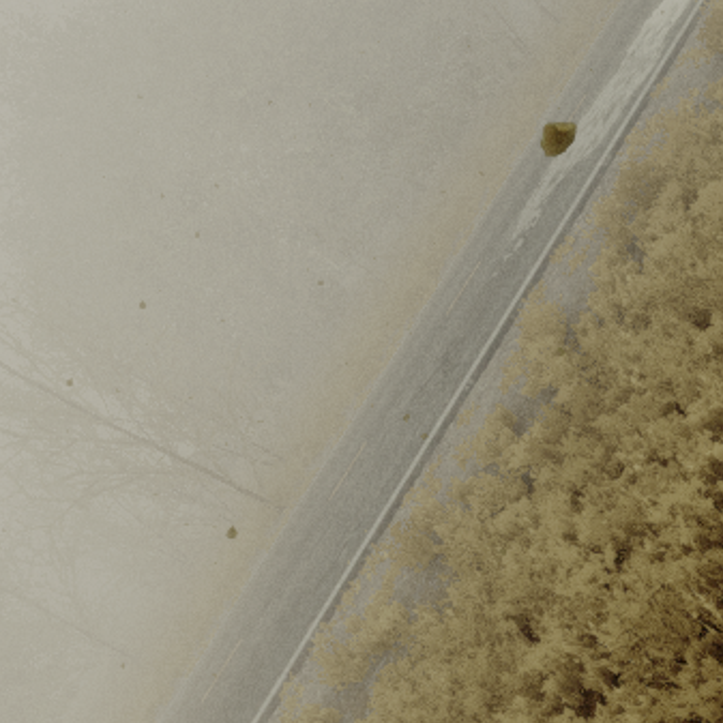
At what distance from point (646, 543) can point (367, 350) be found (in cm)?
1937

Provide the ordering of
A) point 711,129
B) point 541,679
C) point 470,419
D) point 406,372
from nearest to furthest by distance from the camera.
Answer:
1. point 541,679
2. point 711,129
3. point 470,419
4. point 406,372

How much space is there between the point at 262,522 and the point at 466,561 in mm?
14769

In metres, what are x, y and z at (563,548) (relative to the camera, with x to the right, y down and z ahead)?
(1.81, 1.67, 5.82)

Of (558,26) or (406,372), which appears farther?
(558,26)

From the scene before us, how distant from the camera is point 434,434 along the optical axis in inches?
468

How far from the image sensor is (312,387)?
29060 millimetres

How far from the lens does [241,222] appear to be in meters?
32.3

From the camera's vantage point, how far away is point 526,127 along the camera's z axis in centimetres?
2219

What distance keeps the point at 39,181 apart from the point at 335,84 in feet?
42.6

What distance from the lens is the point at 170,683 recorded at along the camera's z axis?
809 inches

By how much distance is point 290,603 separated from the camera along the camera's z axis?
1313 centimetres

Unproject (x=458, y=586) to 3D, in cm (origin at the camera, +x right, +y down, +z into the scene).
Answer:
(118, 272, 798)

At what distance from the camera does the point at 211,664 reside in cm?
1597

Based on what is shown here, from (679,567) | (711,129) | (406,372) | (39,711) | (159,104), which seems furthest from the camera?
(159,104)

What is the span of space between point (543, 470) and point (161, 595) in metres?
31.2

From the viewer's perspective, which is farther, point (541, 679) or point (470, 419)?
point (470, 419)

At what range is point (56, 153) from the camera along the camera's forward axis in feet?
103

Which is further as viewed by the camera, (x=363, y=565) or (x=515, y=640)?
(x=363, y=565)

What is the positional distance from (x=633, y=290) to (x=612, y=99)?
7932mm

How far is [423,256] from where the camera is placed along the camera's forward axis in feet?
76.7

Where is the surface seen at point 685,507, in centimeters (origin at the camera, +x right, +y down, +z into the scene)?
(253, 114, 499)

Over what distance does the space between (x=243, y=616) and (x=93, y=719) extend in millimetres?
16731
